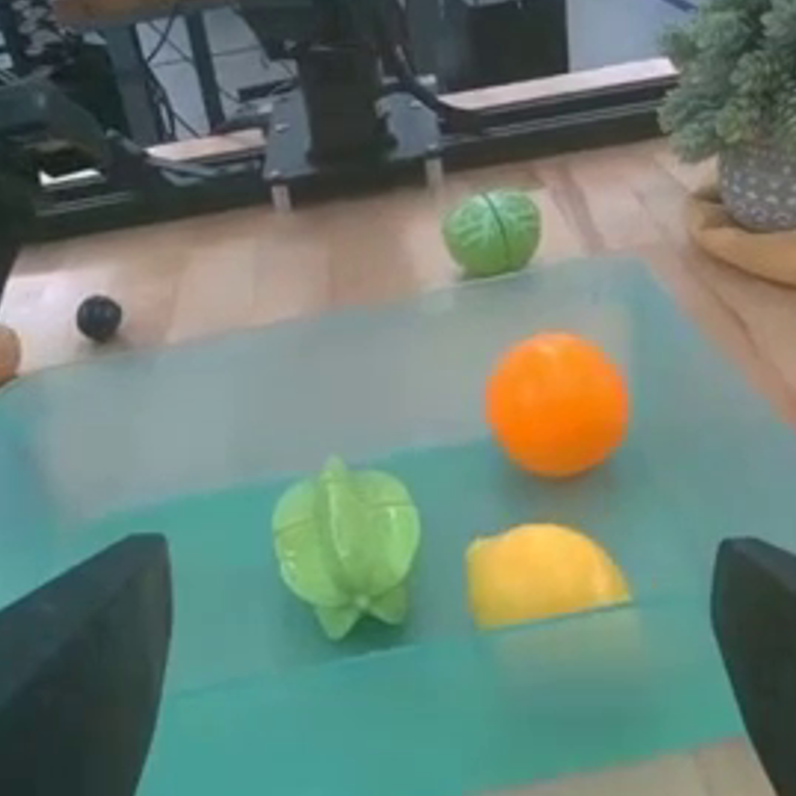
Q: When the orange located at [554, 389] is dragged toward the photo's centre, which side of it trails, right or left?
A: right
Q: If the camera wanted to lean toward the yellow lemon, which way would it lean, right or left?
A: right
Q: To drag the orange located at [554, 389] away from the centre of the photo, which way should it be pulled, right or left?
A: right
